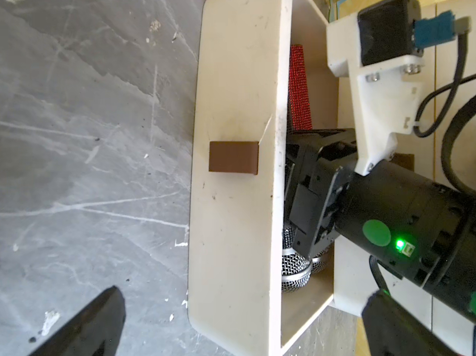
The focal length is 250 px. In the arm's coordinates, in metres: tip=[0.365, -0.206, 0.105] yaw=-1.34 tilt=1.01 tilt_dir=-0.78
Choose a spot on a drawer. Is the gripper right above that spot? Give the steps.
Drawer: pixel (236, 215)
Going straight down, the gripper lands at: (111, 250)
Gap right in the image ≈ 0.057 m
Gap up in the image ≈ 0.016 m
Image right, in the arm's axes = (cos(yaw), sin(yaw)) = (cos(-1.34), sin(-1.34)) = (0.229, -0.973)
Image up, in the arm's axes = (-sin(yaw), cos(yaw)) = (0.973, 0.229)
Move = gap right × image right + gap up × image up = 0.057 × (0.229, -0.973) + 0.016 × (0.973, 0.229) = (0.029, -0.052) m
Target = tip + move = (0.365, -0.206) + (0.029, -0.052) = (0.394, -0.258) m
Distance to move = √(0.029² + (-0.052)²) = 0.060 m
Lined up (within 0.02 m)? 0.060 ≥ 0.02, so no
